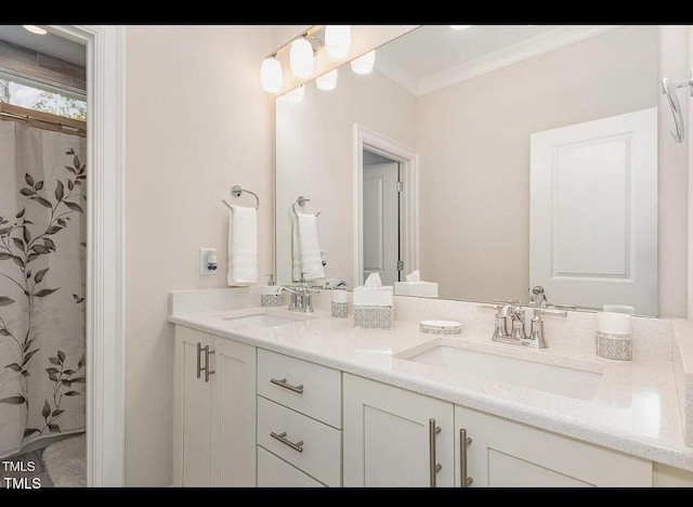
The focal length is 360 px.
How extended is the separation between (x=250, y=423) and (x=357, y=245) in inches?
33.1

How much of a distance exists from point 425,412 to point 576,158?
870mm

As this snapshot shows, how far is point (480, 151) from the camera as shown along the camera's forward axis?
50.3 inches

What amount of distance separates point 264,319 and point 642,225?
1.49 meters

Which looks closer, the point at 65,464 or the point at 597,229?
the point at 597,229

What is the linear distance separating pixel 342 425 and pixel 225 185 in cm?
128

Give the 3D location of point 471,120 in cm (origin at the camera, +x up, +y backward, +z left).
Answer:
(48, -129, -45)

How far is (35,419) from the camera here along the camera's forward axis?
1.92 meters

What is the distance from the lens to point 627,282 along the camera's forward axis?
101cm

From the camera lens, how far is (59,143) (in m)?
2.01

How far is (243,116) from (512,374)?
65.0 inches

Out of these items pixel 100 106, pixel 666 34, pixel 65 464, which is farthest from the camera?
pixel 65 464

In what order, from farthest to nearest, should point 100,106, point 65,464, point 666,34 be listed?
1. point 65,464
2. point 100,106
3. point 666,34

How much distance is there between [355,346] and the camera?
3.42ft

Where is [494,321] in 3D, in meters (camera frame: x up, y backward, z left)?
(-0.22, -1.19, -0.49)

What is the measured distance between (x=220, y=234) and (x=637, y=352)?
1.62m

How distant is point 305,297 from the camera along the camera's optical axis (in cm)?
169

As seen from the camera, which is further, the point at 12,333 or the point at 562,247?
the point at 12,333

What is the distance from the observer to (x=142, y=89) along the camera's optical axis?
4.89 ft

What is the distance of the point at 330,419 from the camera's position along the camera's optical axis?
0.93 metres

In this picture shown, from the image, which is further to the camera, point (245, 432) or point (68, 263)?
point (68, 263)

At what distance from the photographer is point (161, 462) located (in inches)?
59.8

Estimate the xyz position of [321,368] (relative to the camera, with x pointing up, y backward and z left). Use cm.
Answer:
(-31, -96, 7)
